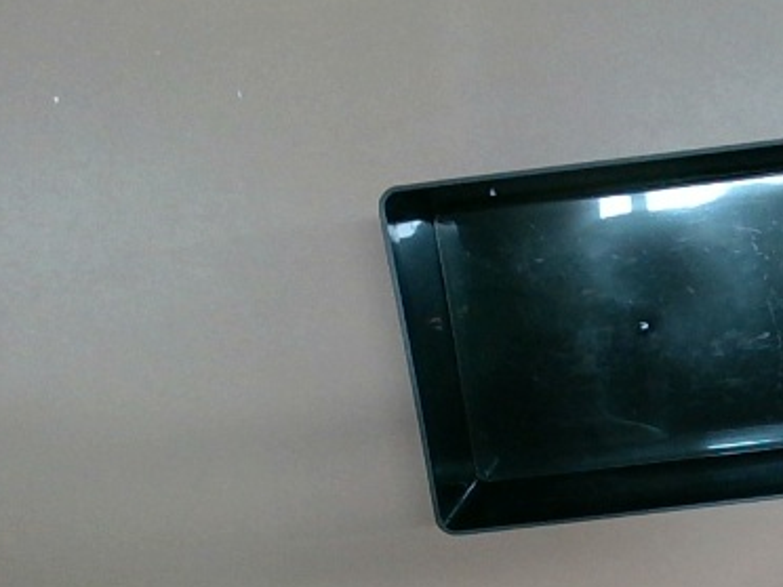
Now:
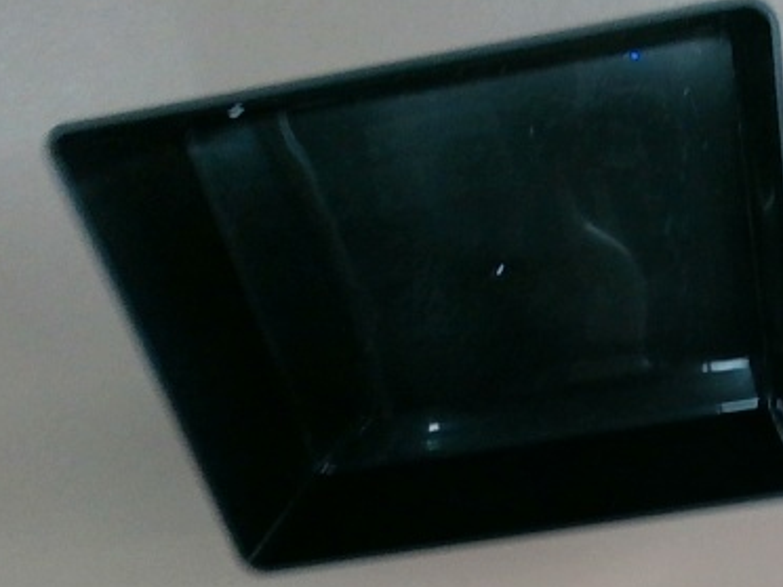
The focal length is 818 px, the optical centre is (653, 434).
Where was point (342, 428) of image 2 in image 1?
[501, 445]
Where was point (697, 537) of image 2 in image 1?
[776, 556]
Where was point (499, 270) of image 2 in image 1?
[643, 326]
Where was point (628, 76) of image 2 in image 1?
[749, 193]
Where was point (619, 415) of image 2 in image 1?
[721, 446]
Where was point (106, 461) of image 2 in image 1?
[307, 464]
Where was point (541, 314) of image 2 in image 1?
[670, 361]
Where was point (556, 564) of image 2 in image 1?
[658, 575]
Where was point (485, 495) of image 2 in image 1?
[622, 490]
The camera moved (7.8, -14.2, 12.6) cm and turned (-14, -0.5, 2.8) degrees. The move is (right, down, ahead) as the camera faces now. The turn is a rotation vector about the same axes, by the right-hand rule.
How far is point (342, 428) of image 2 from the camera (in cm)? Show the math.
Match in image 1: (501, 445)
Lens distortion: small
With the camera's turn undone = (501, 445) rotated by (14, 0.5, -2.8) degrees = (500, 249)
Disparity in y = 249 - 428 = -179 px
Pixels from centre = 249 - 434 = -185 px
Depth = (focal length × move down - pixels from centre × move ahead) / disparity = (818 × (-14.2) - (-185) × 12.6) / (-179) = (-11615.6 - (-2331)) / (-179) = -9284.6 / (-179) = 51.9 cm
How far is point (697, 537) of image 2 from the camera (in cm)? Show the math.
Match in image 1: (776, 556)
Lens distortion: small
With the camera's turn undone = (776, 556) rotated by (14, 0.5, -2.8) degrees = (784, 349)
Disparity in y = 349 - 537 = -188 px
Pixels from centre = 349 - 434 = -85 px
Depth = (focal length × move down - pixels from centre × move ahead) / disparity = (818 × (-14.2) - (-85) × 12.6) / (-188) = (-11615.6 - (-1071)) / (-188) = -10544.6 / (-188) = 56.1 cm
